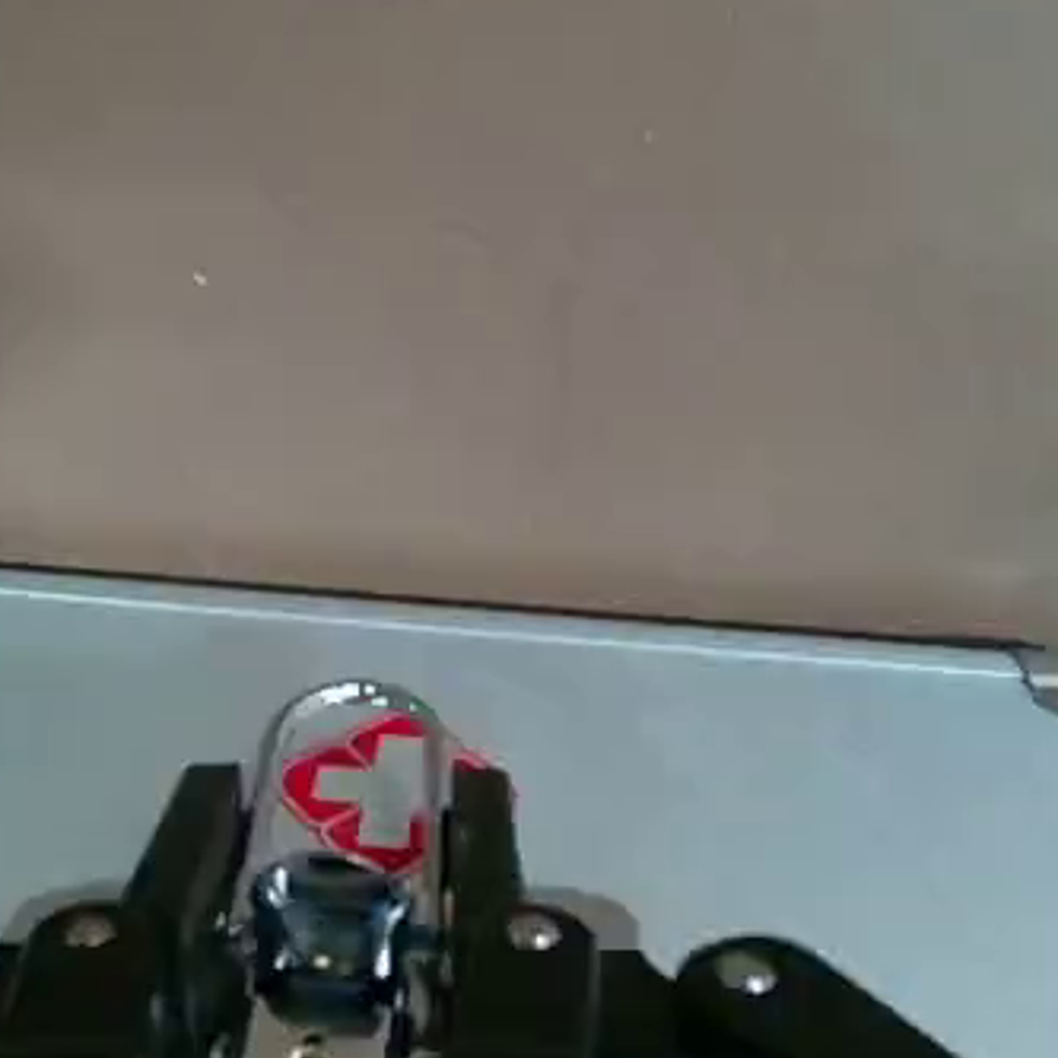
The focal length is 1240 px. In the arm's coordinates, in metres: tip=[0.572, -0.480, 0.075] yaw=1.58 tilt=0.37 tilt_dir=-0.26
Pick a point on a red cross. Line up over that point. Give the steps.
Red cross: at (363, 786)
Where the gripper would land: (353, 820)
Error right in the picture ≈ 0.000 m
Error up in the picture ≈ -0.001 m
Picture right, in the arm's axes = (cos(yaw), sin(yaw)) = (cos(1.58), sin(1.58)) = (-0.009, 1.000)
Picture up, in the arm's axes = (-sin(yaw), cos(yaw)) = (-1.000, -0.009)
Move = error right × picture right + error up × picture up = 0.000 × (-0.009, 1.000) + (-0.001) × (-1.000, -0.009) = (0.001, 0.000) m
Target = tip + move = (0.572, -0.480) + (0.001, 0.000) = (0.573, -0.480) m
Distance to move = √(0.001² + 0.000²) = 0.001 m
Already lined up (within 0.02 m)? 0.001 < 0.02, so yes
